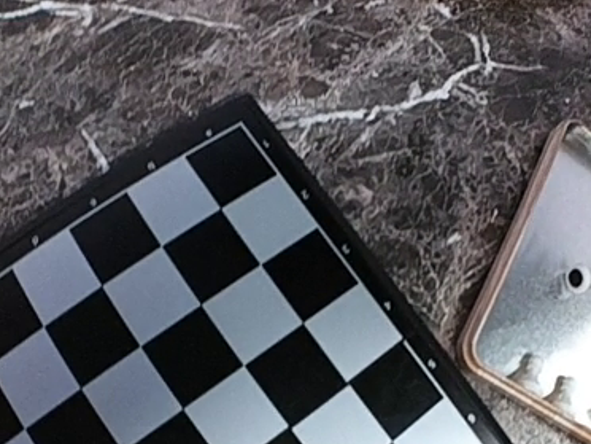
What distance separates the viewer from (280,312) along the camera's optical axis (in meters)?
0.23

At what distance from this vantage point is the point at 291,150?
10.30 inches

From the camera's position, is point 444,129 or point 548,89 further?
point 548,89

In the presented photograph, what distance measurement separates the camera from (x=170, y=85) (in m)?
0.28

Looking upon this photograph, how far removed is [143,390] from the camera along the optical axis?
213mm

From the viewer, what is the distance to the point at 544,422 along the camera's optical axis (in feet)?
0.81

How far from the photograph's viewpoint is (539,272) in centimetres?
27.4

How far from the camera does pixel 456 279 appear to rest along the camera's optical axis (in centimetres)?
26.7

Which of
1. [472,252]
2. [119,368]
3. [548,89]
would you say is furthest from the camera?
[548,89]

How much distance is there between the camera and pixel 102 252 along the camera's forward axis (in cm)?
23.1

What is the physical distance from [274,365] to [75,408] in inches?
3.43

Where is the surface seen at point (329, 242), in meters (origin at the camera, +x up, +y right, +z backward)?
(-0.009, 0.015, -0.247)

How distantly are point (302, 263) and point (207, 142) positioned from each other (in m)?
0.07

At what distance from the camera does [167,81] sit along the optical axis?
0.28 metres

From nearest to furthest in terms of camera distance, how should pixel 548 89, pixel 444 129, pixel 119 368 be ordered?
pixel 119 368 < pixel 444 129 < pixel 548 89

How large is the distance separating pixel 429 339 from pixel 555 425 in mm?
88

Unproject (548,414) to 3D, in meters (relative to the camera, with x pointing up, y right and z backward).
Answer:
(-0.093, 0.125, -0.237)

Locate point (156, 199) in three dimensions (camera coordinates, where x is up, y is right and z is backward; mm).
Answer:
(11, -63, -243)

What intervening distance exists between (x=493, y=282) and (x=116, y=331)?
0.589ft

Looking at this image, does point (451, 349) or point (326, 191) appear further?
point (326, 191)

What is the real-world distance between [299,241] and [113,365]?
9.8 cm

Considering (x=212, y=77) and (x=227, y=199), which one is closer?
(x=227, y=199)

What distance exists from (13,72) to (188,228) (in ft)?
0.49
